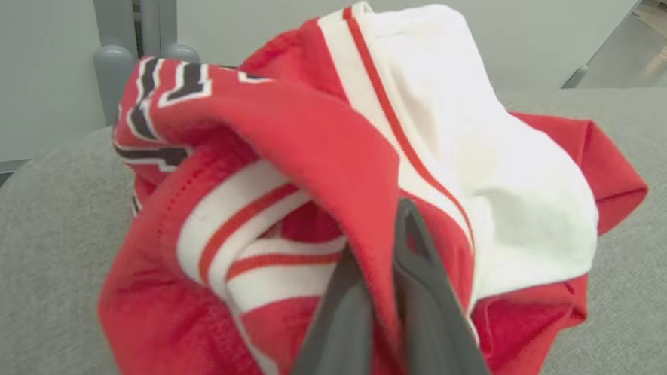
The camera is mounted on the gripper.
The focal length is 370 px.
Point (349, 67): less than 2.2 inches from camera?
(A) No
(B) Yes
A
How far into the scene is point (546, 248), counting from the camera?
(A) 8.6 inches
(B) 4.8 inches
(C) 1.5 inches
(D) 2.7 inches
B
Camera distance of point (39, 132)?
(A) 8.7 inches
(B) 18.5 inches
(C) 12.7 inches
B
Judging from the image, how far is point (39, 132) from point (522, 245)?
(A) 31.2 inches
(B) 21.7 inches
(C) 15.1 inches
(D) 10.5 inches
B
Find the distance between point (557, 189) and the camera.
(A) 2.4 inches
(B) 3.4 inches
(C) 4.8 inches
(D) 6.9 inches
C
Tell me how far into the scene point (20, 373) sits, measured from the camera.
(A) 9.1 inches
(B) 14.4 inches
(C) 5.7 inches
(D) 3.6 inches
C
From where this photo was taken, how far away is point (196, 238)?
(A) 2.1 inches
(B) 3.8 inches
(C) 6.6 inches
B
